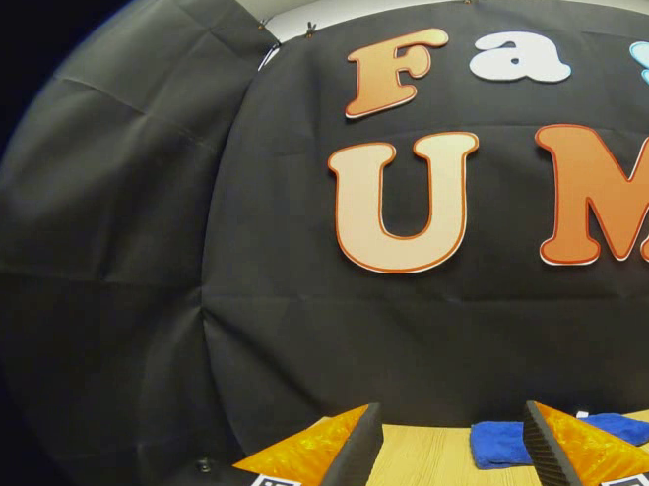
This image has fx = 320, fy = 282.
- Is it point (580, 242) or point (547, 457) that's closer to the camera?
- Between point (580, 242) and point (547, 457), the one that comes first in depth is point (547, 457).
- Camera-to-point (229, 205) range (cm)?
- Point (229, 205) lies at roughly 75.9 cm from the camera.
- Taking depth into account, what's the distance between point (547, 457) and point (561, 345) (cm)?
- Point (547, 457) and point (561, 345) sit about 52.6 cm from each other.
